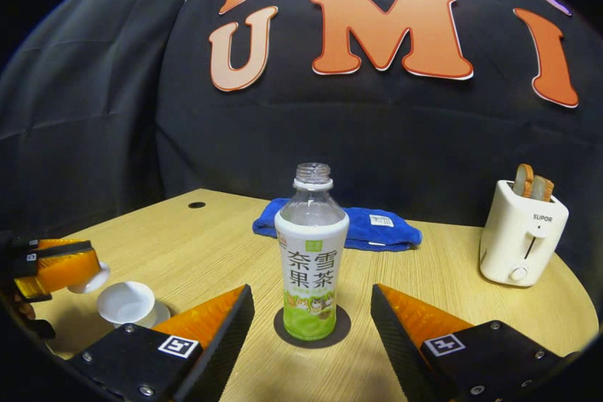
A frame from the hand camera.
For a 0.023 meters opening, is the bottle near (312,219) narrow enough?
No
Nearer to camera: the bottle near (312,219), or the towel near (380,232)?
The bottle
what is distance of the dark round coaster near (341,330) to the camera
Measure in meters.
0.205 meters
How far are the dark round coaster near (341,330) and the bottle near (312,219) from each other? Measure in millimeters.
163 millimeters
